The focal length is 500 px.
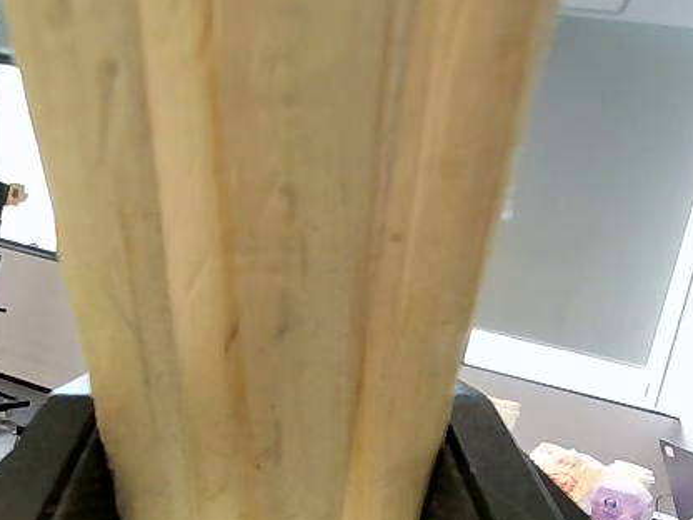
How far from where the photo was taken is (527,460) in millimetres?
65

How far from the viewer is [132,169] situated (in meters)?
0.05

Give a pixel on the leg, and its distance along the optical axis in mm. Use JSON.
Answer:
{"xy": [284, 224], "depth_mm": 51}

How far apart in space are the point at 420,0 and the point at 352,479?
5.1 cm

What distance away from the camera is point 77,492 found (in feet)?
0.18

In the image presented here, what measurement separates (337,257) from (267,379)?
0.053 feet

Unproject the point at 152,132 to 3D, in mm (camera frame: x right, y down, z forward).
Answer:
(-18, -12, 47)

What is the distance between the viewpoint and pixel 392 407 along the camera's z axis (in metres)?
0.06

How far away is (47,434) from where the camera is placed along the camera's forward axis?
0.198 feet

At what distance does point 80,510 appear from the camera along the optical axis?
0.06m

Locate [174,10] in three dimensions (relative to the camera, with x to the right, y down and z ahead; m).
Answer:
(-0.015, -0.021, 0.044)

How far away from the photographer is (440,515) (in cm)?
6.6

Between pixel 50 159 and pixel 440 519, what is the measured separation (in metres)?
0.06

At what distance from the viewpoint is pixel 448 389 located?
61 millimetres
